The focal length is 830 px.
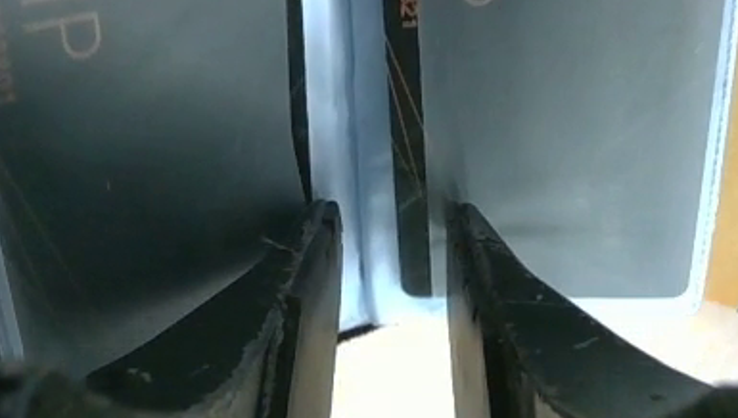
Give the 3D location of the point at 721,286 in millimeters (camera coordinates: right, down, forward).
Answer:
(66, 14, 156)

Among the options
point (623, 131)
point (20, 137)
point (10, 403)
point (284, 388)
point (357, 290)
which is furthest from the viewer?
point (357, 290)

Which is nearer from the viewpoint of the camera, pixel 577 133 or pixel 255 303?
pixel 255 303

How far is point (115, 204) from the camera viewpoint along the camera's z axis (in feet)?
0.40

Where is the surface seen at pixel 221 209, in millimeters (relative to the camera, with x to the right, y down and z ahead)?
(-23, 0, 133)

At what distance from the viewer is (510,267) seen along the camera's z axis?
111 mm

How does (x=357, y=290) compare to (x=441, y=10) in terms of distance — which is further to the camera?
(x=357, y=290)

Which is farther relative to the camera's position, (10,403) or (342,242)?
(342,242)

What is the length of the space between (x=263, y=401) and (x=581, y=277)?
9.1 centimetres

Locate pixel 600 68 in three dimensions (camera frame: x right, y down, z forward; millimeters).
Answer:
(37, -23, 131)

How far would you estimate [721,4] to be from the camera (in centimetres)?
12.4

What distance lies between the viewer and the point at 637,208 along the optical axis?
143mm

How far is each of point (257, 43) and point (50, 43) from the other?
31mm

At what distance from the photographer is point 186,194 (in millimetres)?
129

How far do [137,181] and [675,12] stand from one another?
8.6 cm

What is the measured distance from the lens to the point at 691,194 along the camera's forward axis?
0.462 ft

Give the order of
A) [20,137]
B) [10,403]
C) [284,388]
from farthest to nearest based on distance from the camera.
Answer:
[20,137] → [284,388] → [10,403]

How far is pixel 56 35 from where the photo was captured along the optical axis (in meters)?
0.11

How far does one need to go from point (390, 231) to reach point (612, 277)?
4.1 cm

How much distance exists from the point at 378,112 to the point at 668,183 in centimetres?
5.1

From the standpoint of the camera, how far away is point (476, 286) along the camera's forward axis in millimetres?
107

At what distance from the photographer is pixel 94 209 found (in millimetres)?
121

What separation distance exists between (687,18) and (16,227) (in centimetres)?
10.4
